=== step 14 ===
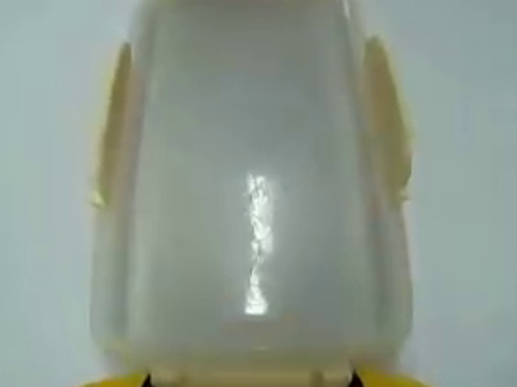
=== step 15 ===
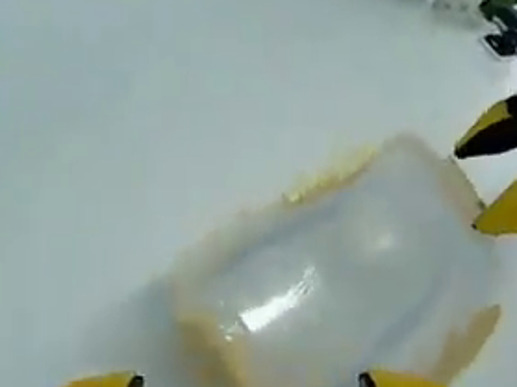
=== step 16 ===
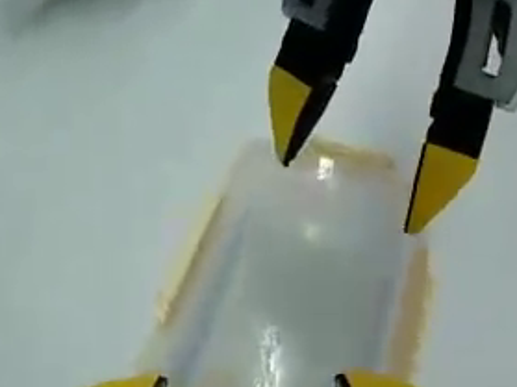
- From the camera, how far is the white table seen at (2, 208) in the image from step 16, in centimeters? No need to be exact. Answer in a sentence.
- The range from the camera to the white table seen at (2, 208) in the image from step 16 is 28 cm.
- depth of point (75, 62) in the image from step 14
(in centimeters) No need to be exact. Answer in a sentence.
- Relative to the camera, point (75, 62) in the image from step 14 sits at a depth of 17 cm.
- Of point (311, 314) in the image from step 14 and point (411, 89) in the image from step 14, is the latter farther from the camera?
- Yes.
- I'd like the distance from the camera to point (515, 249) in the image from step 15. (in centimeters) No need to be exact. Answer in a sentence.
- In camera coordinates, point (515, 249) in the image from step 15 has a depth of 32 cm.
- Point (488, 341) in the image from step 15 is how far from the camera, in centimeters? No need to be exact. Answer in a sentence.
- The estimated depth of point (488, 341) in the image from step 15 from the camera is 26 cm.
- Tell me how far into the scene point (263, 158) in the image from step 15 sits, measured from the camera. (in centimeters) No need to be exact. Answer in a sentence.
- The photo places point (263, 158) in the image from step 15 at a depth of 26 cm.
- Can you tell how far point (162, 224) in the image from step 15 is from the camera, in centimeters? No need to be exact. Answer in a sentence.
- Looking through the camera, point (162, 224) in the image from step 15 is about 22 cm away.
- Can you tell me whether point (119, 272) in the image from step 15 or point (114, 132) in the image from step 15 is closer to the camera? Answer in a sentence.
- Out of point (119, 272) in the image from step 15 and point (114, 132) in the image from step 15, closest to the camera is point (119, 272) in the image from step 15.
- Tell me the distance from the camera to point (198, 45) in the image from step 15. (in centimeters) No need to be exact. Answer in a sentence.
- Point (198, 45) in the image from step 15 has a depth from the camera of 29 cm.
